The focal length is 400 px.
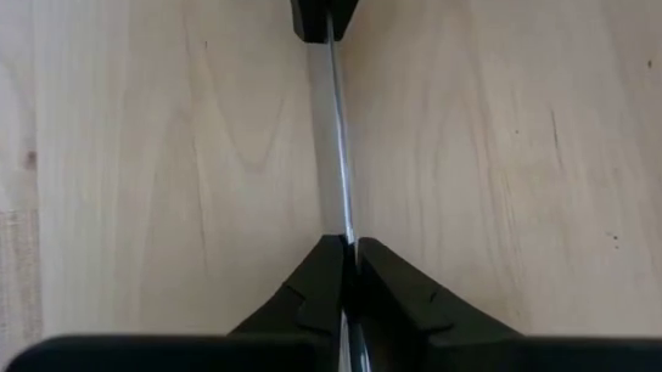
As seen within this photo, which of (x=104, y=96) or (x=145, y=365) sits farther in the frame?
(x=104, y=96)

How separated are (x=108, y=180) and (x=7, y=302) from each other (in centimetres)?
4.1

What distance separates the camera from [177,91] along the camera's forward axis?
11.2cm

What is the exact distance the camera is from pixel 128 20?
0.372 ft

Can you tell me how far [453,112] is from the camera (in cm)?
11.9

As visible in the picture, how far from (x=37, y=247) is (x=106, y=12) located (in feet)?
0.230

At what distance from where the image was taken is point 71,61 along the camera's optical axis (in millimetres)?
110

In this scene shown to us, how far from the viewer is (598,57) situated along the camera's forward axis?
0.126m

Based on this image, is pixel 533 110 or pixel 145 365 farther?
pixel 533 110

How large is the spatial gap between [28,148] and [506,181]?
0.137 meters

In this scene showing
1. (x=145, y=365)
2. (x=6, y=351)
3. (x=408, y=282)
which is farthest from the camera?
(x=6, y=351)

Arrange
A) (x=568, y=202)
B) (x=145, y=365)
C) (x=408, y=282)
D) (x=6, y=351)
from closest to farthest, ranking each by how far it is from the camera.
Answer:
1. (x=145, y=365)
2. (x=408, y=282)
3. (x=6, y=351)
4. (x=568, y=202)

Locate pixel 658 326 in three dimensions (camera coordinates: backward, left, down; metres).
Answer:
(-0.116, -0.093, 0.040)

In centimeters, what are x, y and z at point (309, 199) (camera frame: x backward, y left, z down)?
(-11.0, 0.6, 0.4)

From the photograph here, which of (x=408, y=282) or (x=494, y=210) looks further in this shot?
(x=494, y=210)

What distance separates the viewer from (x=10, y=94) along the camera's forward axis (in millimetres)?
107

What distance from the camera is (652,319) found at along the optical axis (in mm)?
116

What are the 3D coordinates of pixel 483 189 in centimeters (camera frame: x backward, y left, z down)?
(-11.7, -4.4, 0.1)

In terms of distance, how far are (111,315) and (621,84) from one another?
0.164 meters

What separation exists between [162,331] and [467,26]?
12.5 centimetres

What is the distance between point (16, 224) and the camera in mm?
103

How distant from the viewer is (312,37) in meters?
0.112

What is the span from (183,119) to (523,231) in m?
0.103
